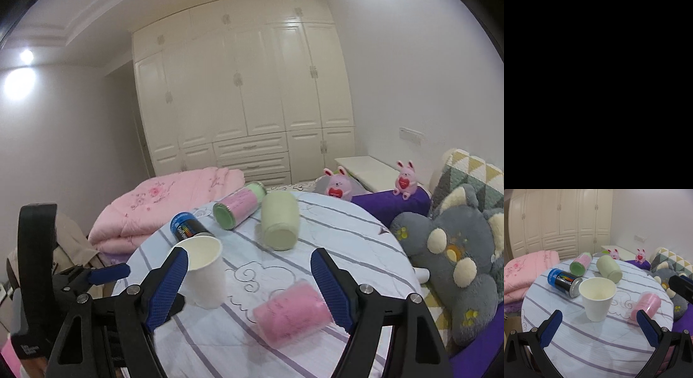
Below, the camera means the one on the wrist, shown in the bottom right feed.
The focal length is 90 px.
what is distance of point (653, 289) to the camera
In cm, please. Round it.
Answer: 31 centimeters
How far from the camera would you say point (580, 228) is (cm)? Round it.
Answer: 165 centimeters
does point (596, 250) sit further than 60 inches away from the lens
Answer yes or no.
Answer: yes
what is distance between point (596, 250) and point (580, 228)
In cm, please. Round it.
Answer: 69 centimeters
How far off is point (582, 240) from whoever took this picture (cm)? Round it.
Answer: 182 centimeters
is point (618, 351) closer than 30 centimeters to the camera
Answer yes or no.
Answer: yes
